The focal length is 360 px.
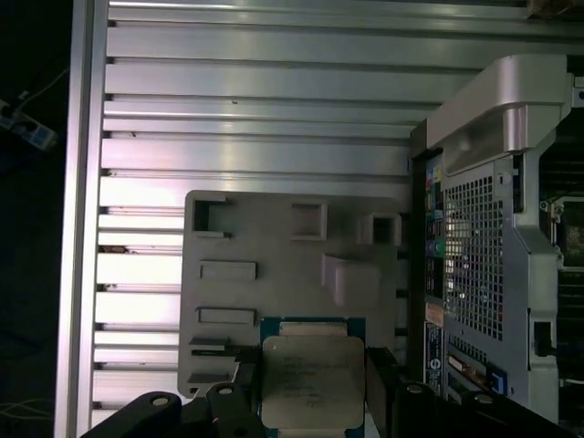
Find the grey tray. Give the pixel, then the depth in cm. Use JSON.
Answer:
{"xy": [275, 241], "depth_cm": 36.6}

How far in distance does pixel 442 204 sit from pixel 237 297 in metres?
0.21

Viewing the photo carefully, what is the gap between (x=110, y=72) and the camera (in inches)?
14.72

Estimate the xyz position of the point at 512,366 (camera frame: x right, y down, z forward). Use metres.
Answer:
(0.135, 0.088, 0.219)

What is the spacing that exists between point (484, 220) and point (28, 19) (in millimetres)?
1537

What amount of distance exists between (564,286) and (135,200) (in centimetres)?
44.4

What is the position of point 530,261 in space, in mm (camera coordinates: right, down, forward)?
(138, 22, 207)

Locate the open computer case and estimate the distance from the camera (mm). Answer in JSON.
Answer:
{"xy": [474, 237], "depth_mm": 269}

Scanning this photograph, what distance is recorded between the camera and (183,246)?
0.36m

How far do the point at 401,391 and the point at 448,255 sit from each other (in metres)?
0.23

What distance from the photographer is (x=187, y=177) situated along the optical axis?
37.3cm

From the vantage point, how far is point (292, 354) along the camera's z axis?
0.477 ft

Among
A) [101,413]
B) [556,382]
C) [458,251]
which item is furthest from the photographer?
[101,413]

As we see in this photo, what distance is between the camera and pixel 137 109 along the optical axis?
0.37m

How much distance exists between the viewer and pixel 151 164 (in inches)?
14.68

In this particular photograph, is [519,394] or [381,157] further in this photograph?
[381,157]

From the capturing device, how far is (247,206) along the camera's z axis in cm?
36.7

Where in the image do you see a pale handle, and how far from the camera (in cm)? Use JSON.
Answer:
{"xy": [497, 101], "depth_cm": 21.9}

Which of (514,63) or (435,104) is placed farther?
(435,104)

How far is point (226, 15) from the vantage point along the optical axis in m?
0.38

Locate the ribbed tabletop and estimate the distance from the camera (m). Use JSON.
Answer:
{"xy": [256, 109], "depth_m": 0.378}
